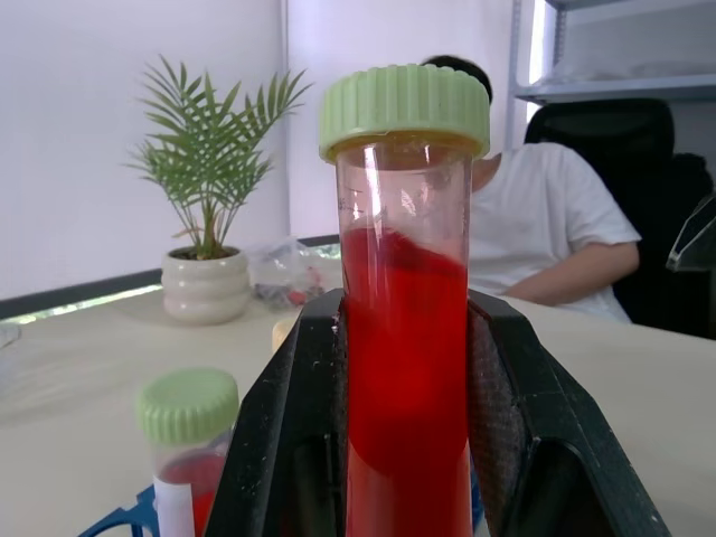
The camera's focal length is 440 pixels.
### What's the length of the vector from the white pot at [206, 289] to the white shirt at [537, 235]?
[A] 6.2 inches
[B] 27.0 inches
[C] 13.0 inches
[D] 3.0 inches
B

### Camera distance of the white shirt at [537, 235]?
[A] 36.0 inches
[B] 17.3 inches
A

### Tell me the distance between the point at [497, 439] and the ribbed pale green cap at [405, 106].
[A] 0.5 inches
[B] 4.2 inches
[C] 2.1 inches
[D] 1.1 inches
C

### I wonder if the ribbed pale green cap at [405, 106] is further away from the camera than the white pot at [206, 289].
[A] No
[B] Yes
A

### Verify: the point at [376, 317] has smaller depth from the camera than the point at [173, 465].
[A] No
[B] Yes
B

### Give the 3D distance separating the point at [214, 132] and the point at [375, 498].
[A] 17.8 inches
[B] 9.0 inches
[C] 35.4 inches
A

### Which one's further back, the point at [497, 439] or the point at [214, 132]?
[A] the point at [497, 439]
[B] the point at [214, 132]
B

